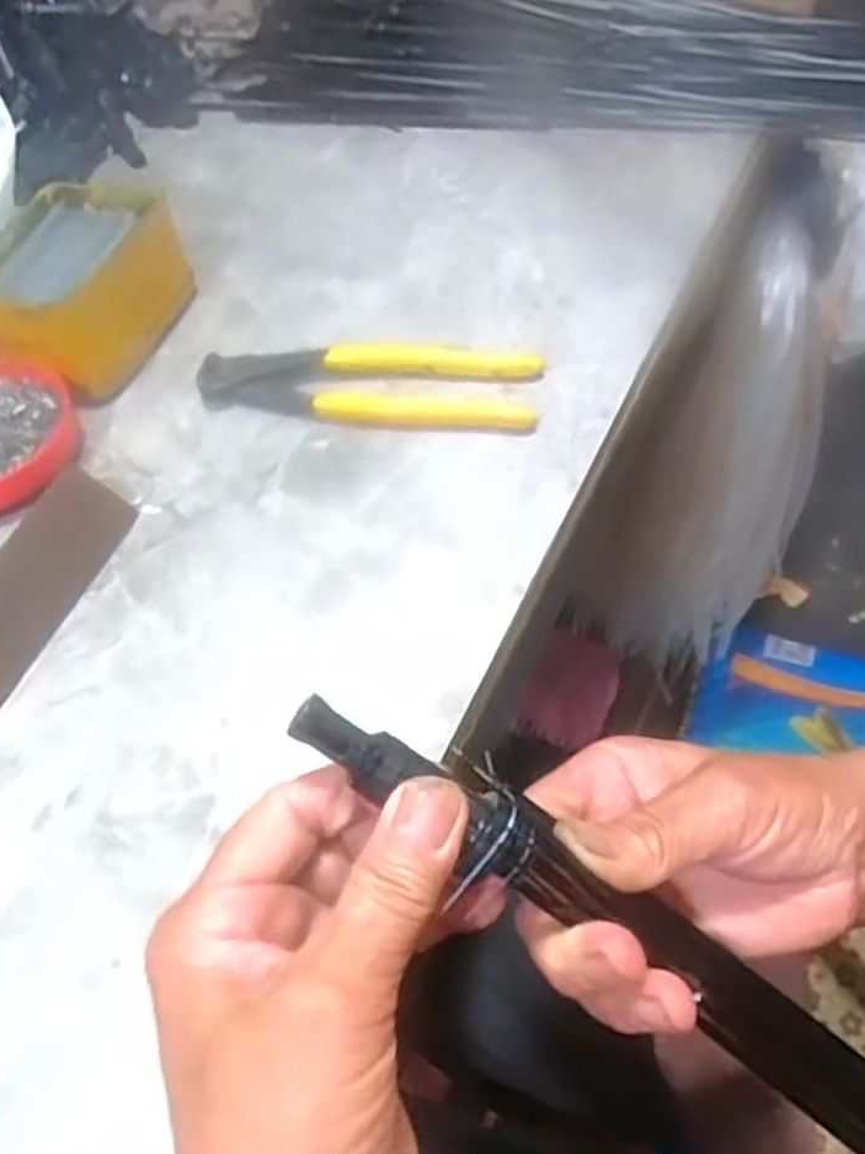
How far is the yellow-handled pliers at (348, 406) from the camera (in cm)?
46.1
